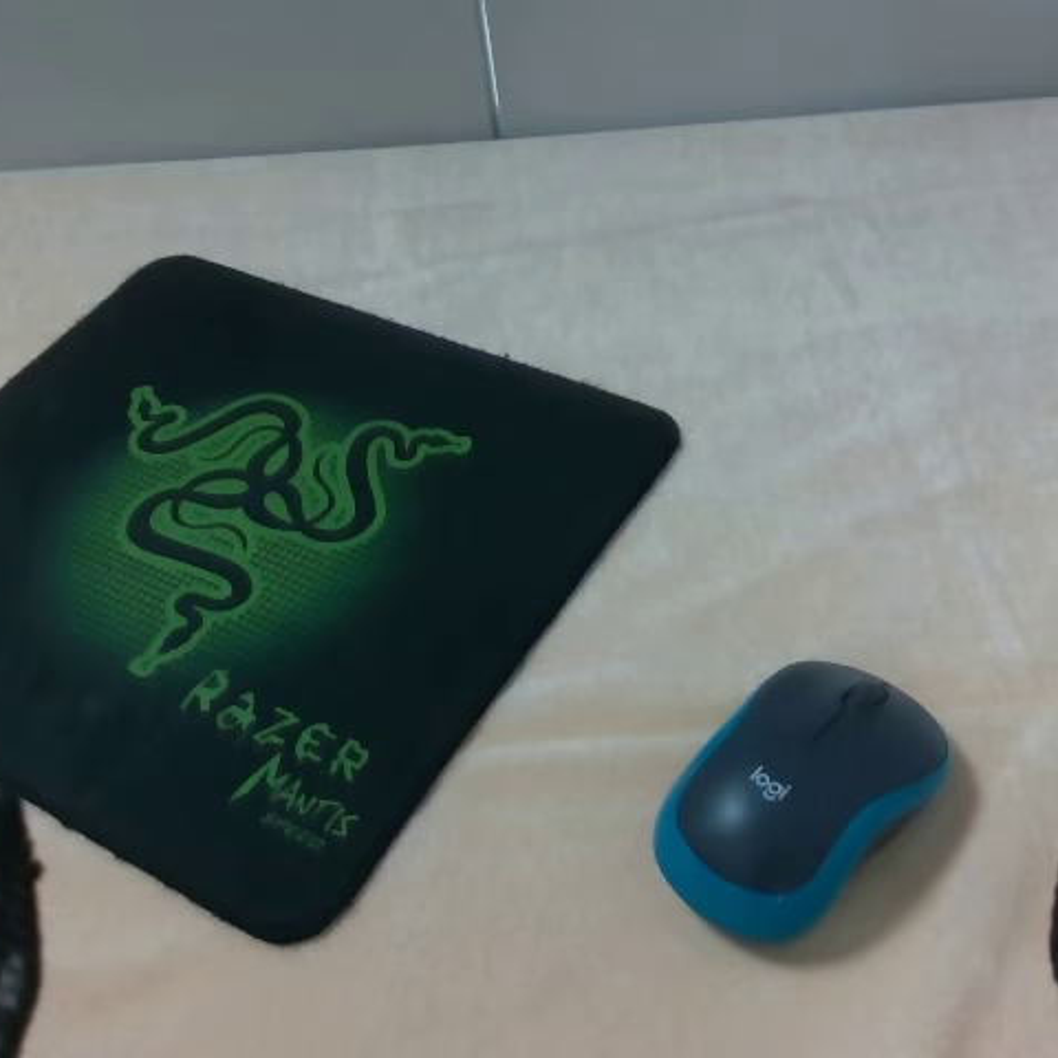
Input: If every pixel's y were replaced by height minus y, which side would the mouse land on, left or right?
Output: Right.
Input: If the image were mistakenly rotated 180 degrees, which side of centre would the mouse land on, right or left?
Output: Left.
